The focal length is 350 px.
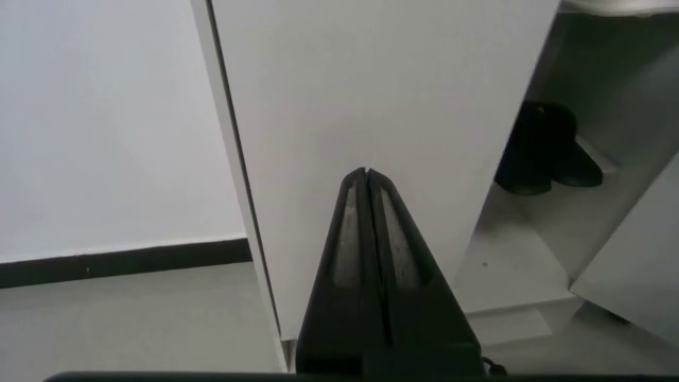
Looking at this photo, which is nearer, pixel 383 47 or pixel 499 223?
pixel 383 47

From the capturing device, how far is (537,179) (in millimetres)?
459

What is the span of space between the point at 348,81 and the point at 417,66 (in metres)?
0.06

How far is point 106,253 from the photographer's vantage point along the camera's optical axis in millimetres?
743

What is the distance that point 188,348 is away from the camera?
0.68 meters

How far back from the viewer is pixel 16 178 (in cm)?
60.9

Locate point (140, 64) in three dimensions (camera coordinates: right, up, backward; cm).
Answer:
(-29.7, 19.6, -51.9)

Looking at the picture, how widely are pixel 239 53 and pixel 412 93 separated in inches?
5.47

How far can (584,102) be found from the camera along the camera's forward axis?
561 millimetres

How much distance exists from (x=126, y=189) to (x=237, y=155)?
0.49 m

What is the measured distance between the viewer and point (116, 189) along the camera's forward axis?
2.139 ft

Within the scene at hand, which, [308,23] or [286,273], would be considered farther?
[286,273]

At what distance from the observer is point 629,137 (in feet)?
1.59

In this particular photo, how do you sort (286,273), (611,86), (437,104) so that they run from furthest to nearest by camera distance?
(611,86)
(286,273)
(437,104)

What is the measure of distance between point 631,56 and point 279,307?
58.7cm

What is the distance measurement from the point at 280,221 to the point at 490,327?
1.850ft

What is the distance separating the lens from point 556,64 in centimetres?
61.6

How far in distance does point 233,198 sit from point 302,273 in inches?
13.76

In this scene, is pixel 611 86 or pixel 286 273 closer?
pixel 286 273

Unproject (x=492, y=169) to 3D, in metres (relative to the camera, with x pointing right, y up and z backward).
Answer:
(0.162, 0.027, -0.364)

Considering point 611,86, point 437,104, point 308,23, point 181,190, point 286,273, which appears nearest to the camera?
point 308,23

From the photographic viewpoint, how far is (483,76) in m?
0.29

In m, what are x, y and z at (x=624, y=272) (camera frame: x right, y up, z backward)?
(0.430, -0.116, -0.517)
